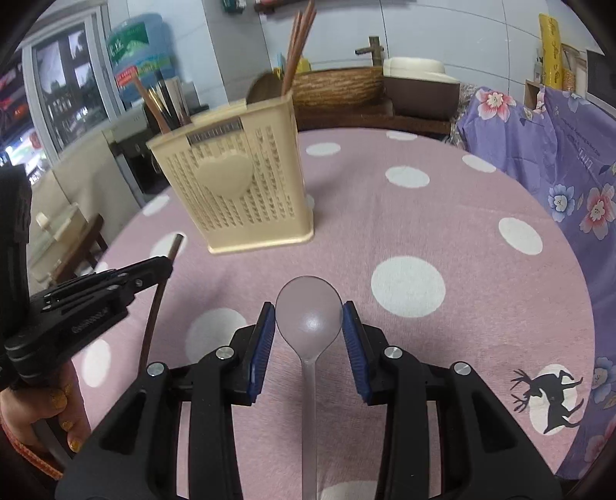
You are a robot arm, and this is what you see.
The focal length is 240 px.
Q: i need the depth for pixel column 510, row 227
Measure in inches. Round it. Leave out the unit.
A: 9
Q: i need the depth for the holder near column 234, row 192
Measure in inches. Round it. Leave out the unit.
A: 9
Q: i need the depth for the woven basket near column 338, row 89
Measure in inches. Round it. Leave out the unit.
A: 24
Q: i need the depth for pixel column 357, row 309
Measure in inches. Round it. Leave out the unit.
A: 8
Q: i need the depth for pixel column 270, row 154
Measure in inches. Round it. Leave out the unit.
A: 7
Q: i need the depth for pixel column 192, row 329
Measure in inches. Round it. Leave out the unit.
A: 8
